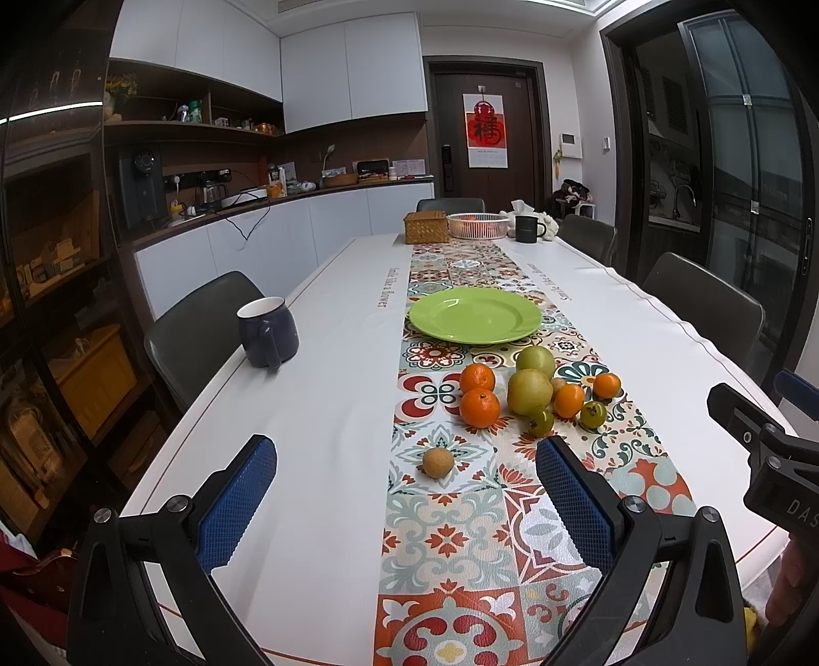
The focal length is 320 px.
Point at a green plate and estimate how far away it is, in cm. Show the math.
Pixel: (467, 315)
Endpoints: (408, 316), (541, 316)
Size in pixels = 541 - 408 = 133 px
Real size ≈ 21.7 cm
Depth = focal length * real size / size in pixels = 320 * 21.7 / 133 = 52.2 cm
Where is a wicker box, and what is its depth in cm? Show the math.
Pixel: (428, 225)
Endpoints: (404, 228), (447, 226)
Size in pixels = sqrt((447 - 404)^2 + (228 - 226)^2) = 43 px
Real size ≈ 15.3 cm
Depth = focal length * real size / size in pixels = 320 * 15.3 / 43 = 113.9 cm
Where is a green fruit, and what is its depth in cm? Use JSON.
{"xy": [527, 392], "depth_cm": 29.3}
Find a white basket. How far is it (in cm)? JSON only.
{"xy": [465, 225], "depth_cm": 110.0}
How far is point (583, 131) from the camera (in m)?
1.752
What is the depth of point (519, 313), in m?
0.509
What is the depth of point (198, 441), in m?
0.310
